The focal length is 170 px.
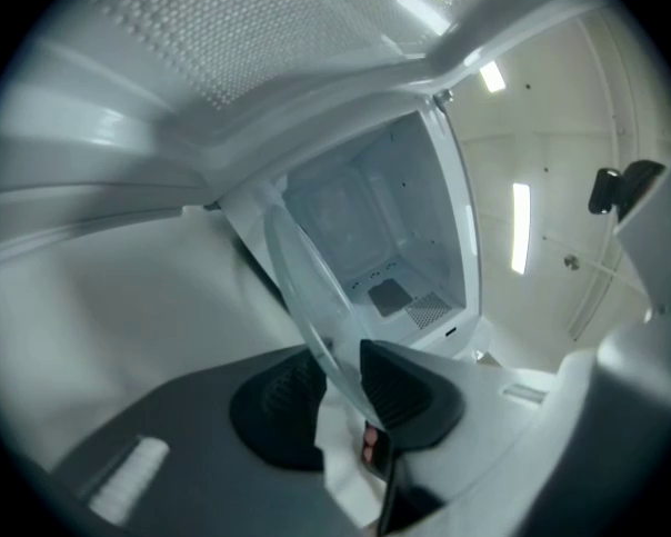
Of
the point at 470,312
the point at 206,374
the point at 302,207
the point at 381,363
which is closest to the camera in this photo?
the point at 206,374

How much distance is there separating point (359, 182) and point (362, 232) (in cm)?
11.5

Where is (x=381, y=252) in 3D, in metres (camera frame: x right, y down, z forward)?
(0.116, -0.039, 0.412)

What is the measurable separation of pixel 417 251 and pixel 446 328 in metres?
0.172

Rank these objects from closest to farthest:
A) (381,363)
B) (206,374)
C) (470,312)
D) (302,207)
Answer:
(206,374)
(381,363)
(470,312)
(302,207)

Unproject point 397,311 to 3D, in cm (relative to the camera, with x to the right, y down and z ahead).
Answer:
(11.4, 8.1, 29.7)

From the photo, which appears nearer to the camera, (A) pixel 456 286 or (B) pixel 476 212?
(B) pixel 476 212

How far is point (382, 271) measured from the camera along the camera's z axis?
39.0cm

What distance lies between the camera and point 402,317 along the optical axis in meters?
0.283

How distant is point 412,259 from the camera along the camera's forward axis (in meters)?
0.360

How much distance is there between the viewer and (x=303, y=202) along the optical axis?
34.9cm

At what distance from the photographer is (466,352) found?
221mm

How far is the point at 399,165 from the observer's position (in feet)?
0.717

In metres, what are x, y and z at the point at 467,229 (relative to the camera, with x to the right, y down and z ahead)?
(0.159, -0.046, 0.170)

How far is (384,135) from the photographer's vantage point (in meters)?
0.189

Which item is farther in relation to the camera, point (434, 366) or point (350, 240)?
point (350, 240)

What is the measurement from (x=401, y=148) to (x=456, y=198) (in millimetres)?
98

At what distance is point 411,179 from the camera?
0.707 ft

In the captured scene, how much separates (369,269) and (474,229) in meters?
0.266

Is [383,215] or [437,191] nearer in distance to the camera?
[437,191]

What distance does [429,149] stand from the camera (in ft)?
0.459

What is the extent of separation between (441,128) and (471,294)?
8.95 inches

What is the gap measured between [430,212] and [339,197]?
0.199 m
